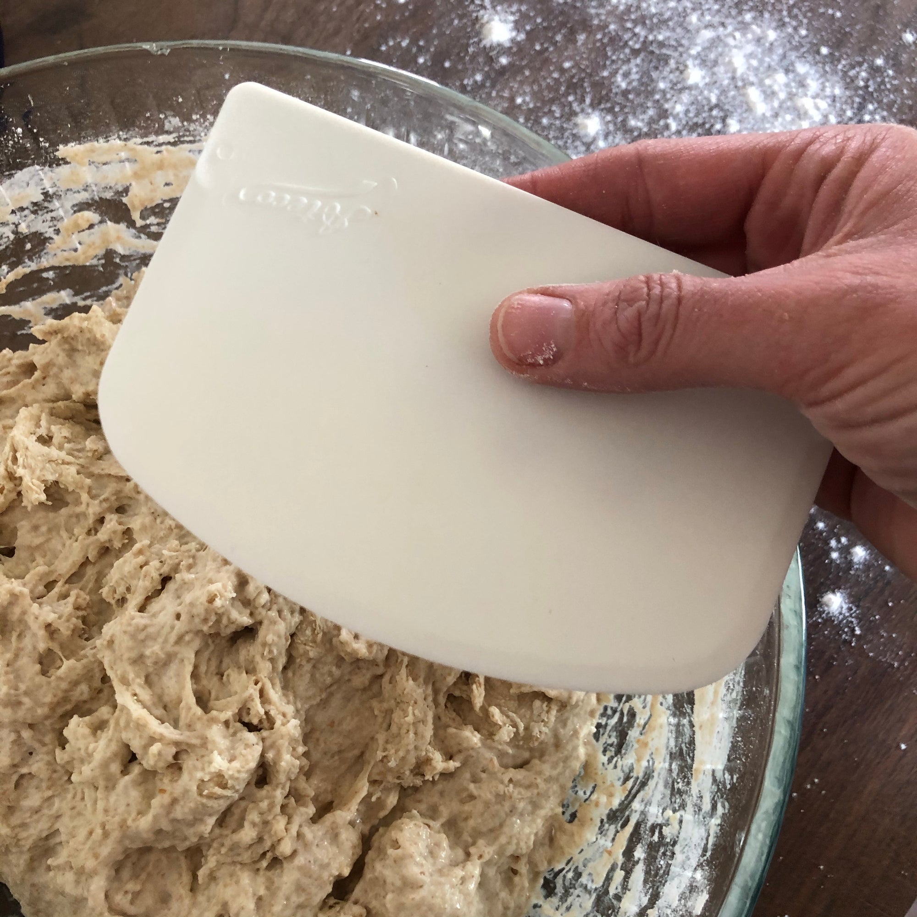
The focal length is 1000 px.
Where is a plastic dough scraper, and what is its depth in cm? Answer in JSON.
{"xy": [423, 424], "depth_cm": 19.0}
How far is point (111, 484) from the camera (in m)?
0.243
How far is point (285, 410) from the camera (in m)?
0.190
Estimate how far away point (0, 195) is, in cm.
27.4
